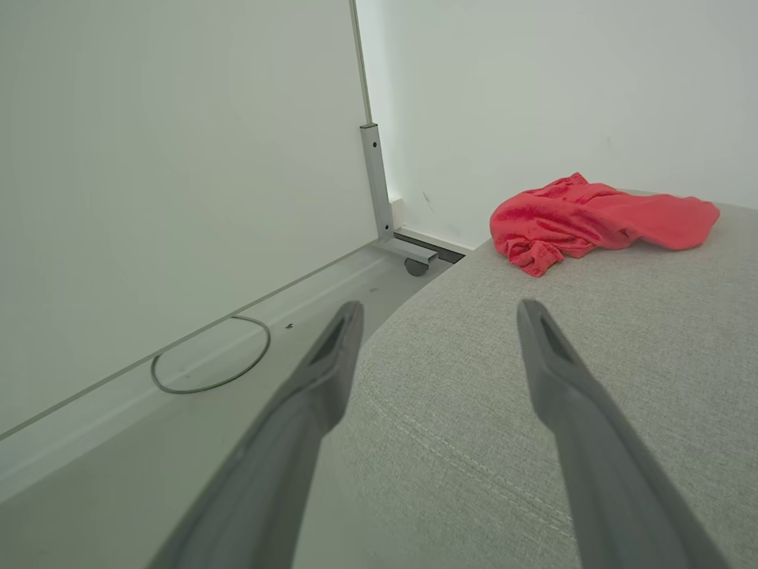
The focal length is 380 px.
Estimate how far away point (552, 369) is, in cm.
8.9
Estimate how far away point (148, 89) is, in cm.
58.3
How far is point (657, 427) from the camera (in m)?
0.230
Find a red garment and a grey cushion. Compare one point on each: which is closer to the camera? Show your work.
Red garment: pixel (570, 218), depth ≈ 37.6 cm
Grey cushion: pixel (756, 338), depth ≈ 26.5 cm
Compare the depths: 26.5 < 37.6
Closer to the camera: grey cushion
